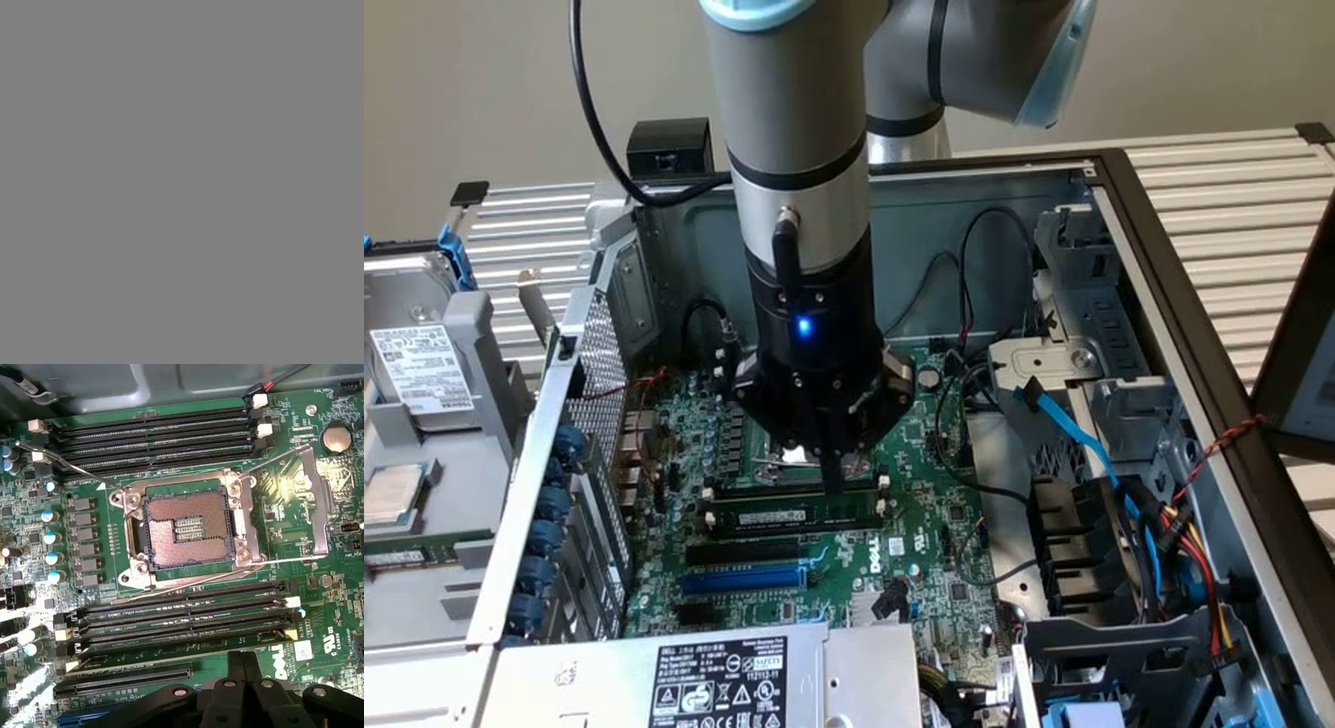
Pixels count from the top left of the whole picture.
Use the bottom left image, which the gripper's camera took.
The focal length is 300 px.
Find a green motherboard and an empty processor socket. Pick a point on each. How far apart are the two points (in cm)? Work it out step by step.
Green motherboard: at (334, 584), depth ≈ 21.0 cm
Empty processor socket: at (187, 527), depth ≈ 20.8 cm
Offset in the image plane ≈ 11.1 cm
Depth offset = 21.0 − 20.8 = 0.2 cm
Total distance = √(offset in the image plane² + depth offset²) = √(11.1² + 0.2²) = 11.1 cm
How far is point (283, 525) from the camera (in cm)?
21.2
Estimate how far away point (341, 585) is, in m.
0.211
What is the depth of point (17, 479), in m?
0.206
